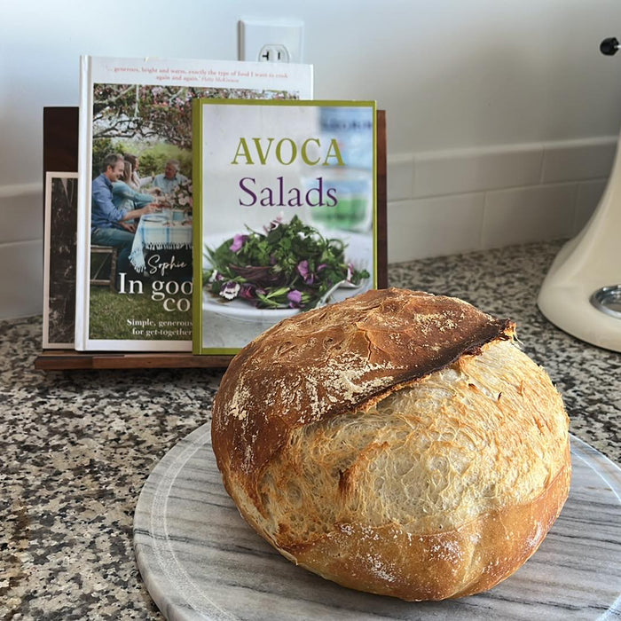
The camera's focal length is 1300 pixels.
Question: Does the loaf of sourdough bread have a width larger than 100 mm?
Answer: Yes

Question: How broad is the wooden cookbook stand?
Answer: Roughly 335 mm

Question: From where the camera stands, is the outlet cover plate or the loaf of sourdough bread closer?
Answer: The loaf of sourdough bread

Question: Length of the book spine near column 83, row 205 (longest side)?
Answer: Roughly 256 mm

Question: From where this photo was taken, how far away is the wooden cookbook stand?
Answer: Roughly 1137 mm

